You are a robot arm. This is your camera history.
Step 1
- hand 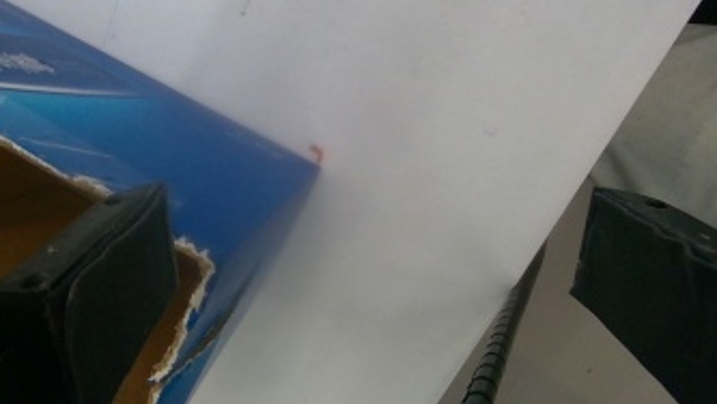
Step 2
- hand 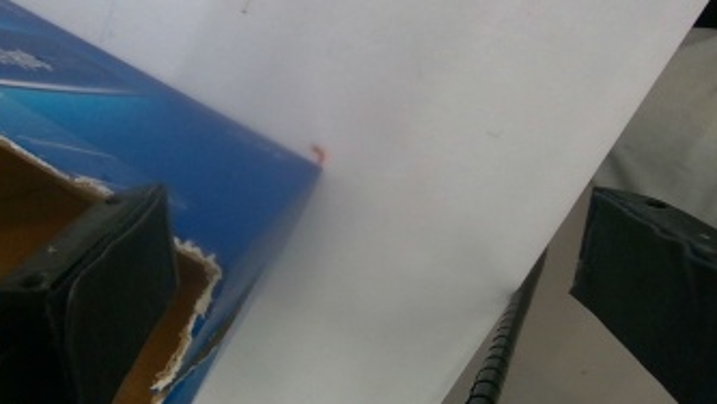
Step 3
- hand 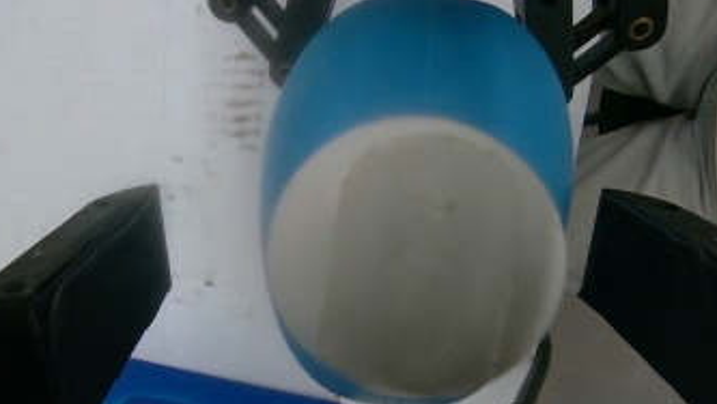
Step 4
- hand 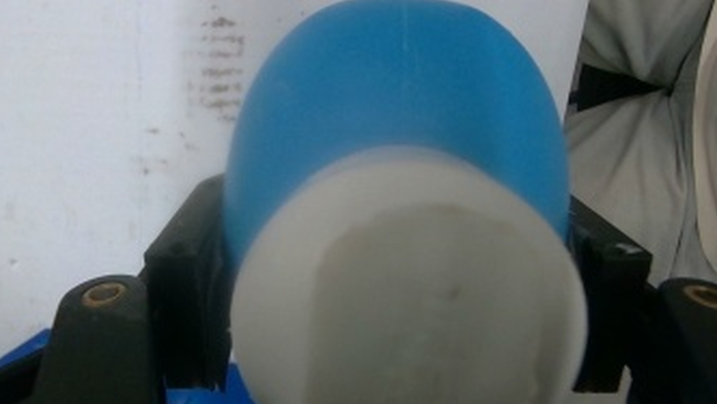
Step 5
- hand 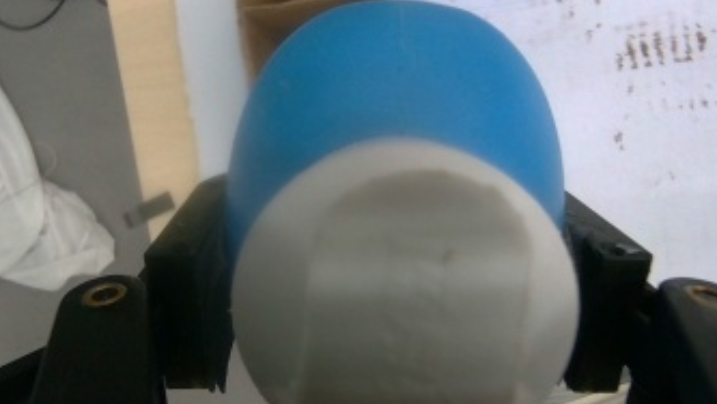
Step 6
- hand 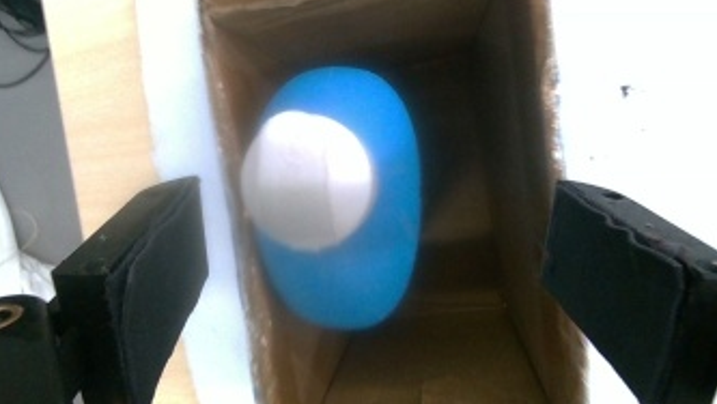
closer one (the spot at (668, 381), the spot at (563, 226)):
The spot at (668, 381)
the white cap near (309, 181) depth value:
10 cm
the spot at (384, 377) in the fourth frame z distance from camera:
7 cm
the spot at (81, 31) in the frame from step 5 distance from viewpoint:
118 cm
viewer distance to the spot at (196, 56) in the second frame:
27 cm
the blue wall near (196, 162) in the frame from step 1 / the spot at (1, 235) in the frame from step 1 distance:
13 cm
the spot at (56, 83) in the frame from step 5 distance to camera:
121 cm
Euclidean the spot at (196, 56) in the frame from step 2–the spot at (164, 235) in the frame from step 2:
21 cm
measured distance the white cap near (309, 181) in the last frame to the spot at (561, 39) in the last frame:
24 cm
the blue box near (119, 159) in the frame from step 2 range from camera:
14 cm
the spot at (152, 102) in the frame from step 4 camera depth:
33 cm
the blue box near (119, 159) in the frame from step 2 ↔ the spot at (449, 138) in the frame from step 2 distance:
18 cm
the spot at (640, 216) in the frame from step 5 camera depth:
45 cm
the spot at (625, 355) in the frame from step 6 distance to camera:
8 cm
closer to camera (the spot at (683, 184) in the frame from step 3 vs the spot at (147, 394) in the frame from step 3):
The spot at (147, 394) in the frame from step 3
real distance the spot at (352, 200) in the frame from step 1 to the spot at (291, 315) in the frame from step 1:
9 cm
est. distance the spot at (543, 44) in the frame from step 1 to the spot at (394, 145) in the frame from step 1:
10 cm
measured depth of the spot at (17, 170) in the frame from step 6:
109 cm
